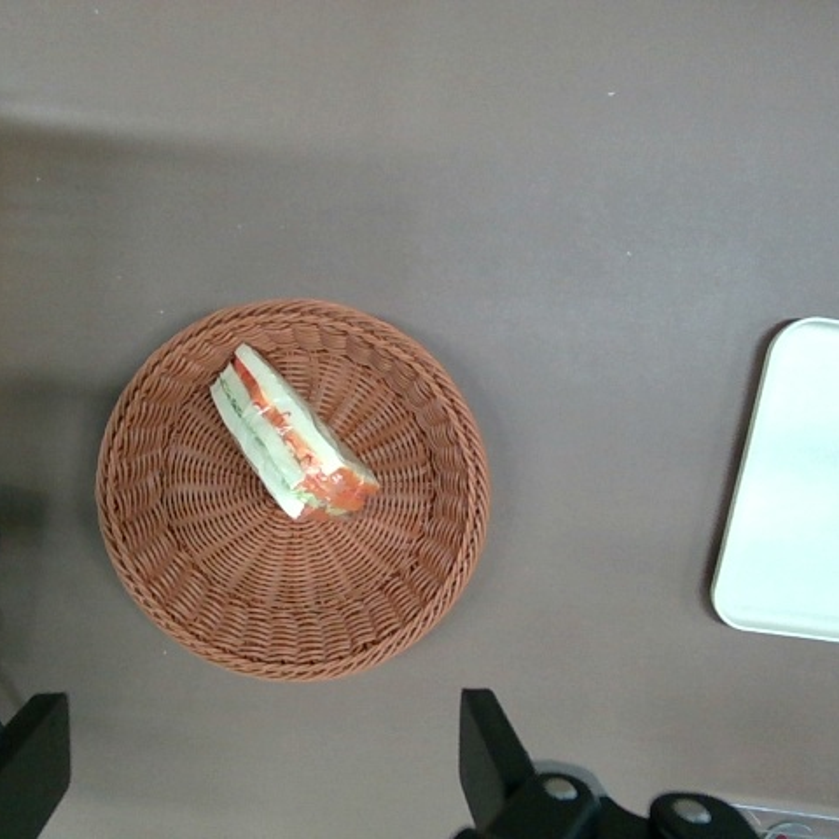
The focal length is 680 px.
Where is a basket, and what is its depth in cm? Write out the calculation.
Location: (173, 579)
Opposite edges: (97, 490), (488, 490)
Span in the image = 488 - 97 = 391 px
Real span ≈ 29.1 cm
Distance from the camera = focal length × real span / span in the image = 680 × 29.1 / 391 = 50.6 cm
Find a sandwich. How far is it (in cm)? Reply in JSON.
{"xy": [291, 439], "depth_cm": 44.2}
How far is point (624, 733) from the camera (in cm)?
59.6
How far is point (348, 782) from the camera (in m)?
0.601
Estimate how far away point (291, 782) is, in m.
0.601
